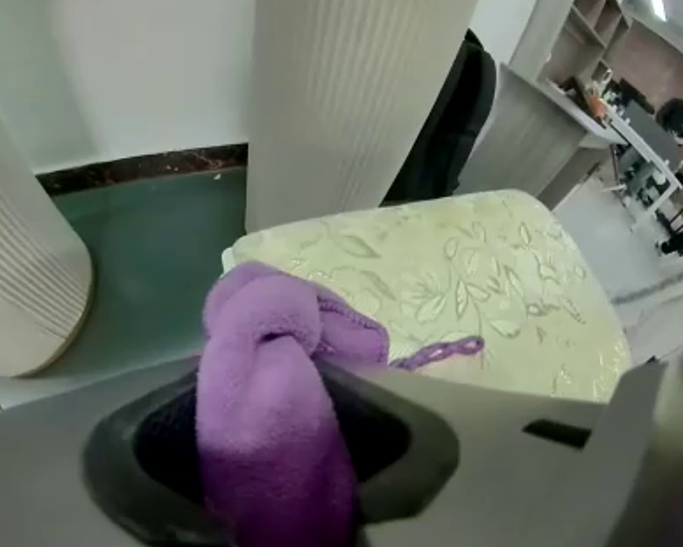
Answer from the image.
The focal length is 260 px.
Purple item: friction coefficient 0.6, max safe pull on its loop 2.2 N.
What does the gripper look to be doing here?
Handling a knotted towel
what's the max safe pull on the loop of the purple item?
The max safe pull on its loop is 2.2 N.
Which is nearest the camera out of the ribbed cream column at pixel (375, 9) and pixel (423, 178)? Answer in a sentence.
The closer one is the ribbed cream column at pixel (375, 9).
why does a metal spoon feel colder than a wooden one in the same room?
Metal conducts heat away from your hand faster than wood does.
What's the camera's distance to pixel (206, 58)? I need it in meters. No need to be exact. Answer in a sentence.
It's about 0.43 m away.
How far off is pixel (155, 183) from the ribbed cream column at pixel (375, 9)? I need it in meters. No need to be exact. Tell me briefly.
Just about 0.73 m.
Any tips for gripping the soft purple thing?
Pinch a thick fold firmly
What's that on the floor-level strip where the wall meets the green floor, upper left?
Dark baseboard
